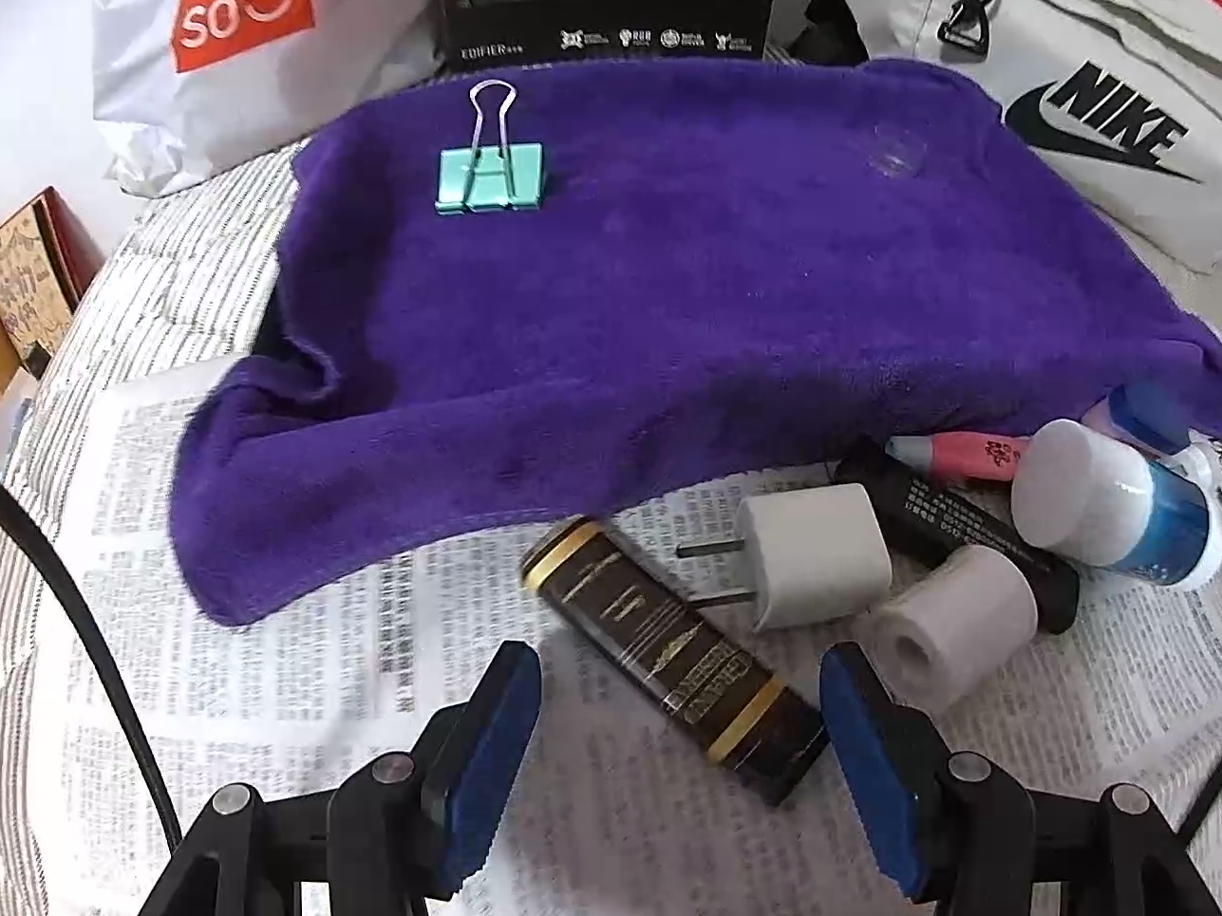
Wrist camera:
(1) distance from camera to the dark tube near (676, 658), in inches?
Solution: Around 4.8 inches.
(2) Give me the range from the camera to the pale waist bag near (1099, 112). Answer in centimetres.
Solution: Around 21.9 centimetres.
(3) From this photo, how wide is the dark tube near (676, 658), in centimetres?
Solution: Around 2.1 centimetres.
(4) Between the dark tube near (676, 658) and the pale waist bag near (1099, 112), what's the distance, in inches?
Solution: Around 14.9 inches.
